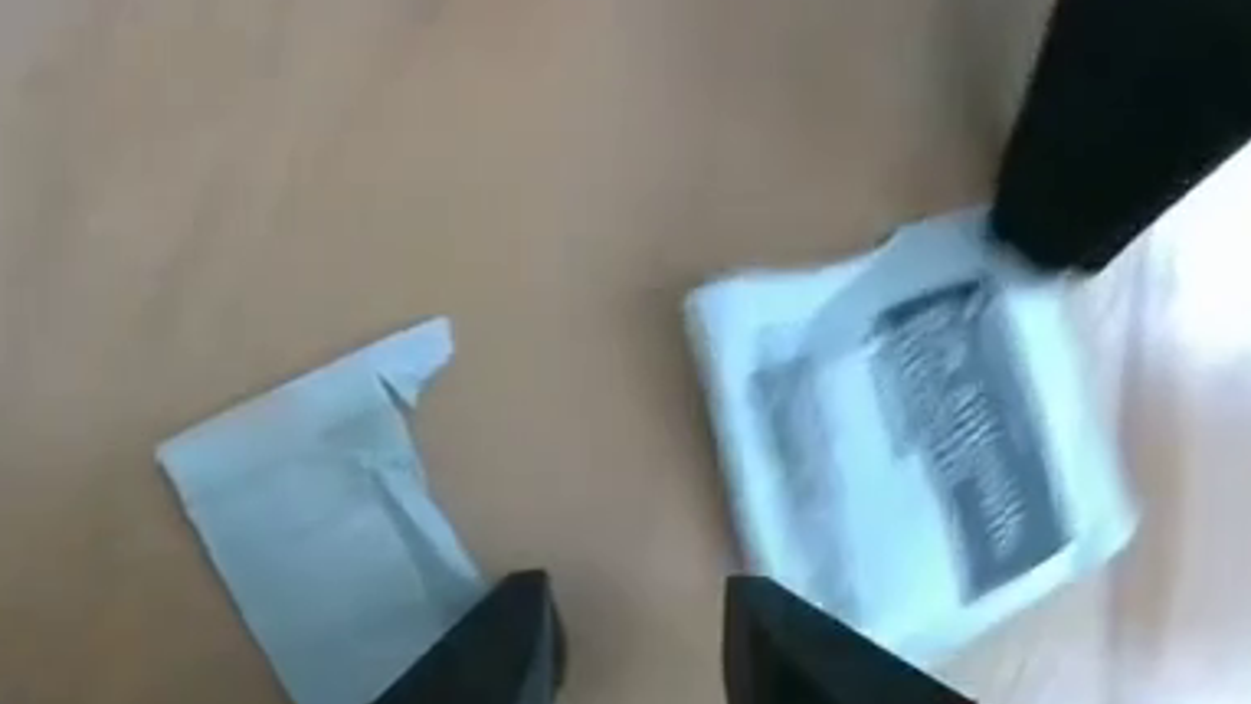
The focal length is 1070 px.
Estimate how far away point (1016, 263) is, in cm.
14.5
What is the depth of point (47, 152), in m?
0.09
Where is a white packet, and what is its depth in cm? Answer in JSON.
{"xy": [921, 463], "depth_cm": 13.8}
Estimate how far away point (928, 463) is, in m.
0.14
